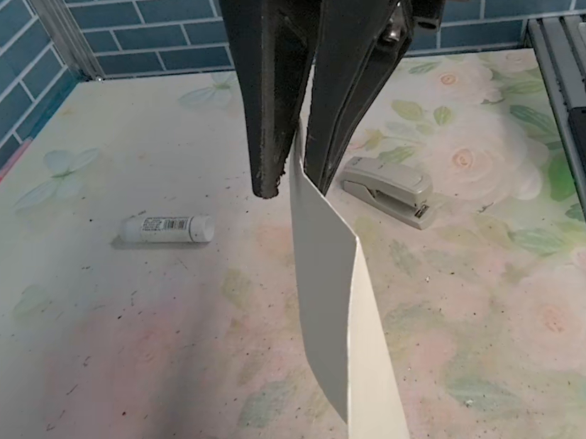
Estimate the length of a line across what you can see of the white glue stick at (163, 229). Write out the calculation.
Real span ≈ 10.4 cm
Edge pixels: (120, 229), (213, 229)
Span in pixels = 213 - 120 = 93 px
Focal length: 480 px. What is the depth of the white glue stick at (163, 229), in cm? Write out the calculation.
Distance = focal length * real span / span in pixels = 480 * 10.4 / 93 = 53.7 cm
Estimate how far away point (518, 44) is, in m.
0.73
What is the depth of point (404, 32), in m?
0.18
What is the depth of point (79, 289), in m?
0.49
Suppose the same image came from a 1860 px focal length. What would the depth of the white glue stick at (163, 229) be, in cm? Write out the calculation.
Distance = focal length * real span / span in pixels = 1860 * 10.4 / 93 = 208.0 cm
